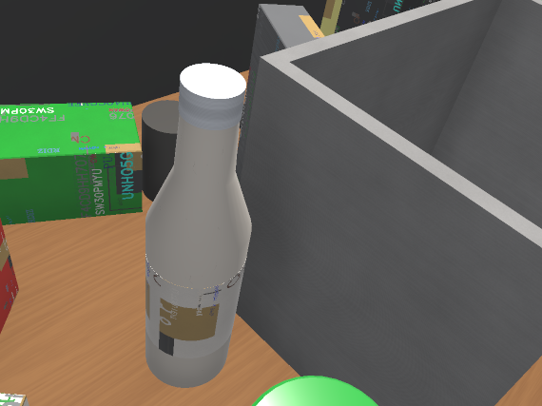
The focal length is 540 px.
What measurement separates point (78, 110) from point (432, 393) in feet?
1.20

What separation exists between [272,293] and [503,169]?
0.29 meters

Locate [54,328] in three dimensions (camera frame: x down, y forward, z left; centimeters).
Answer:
(9.2, 40.1, 15.8)

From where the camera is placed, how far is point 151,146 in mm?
468

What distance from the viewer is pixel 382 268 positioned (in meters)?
0.29

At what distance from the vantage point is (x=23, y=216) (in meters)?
0.46

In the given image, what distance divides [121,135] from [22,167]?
8.0 cm

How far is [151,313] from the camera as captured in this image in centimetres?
33.9

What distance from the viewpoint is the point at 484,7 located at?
1.461 ft

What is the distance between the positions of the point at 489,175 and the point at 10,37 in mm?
589

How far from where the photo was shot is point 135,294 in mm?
433

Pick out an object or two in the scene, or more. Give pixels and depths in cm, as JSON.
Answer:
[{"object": "box", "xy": [59, 160], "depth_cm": 43.3}, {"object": "bottle", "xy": [198, 234], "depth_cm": 28.2}]

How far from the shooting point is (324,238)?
1.036 ft

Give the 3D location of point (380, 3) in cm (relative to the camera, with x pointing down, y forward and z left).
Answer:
(-21.8, 58.2, -12.0)

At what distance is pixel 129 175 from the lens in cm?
46.4
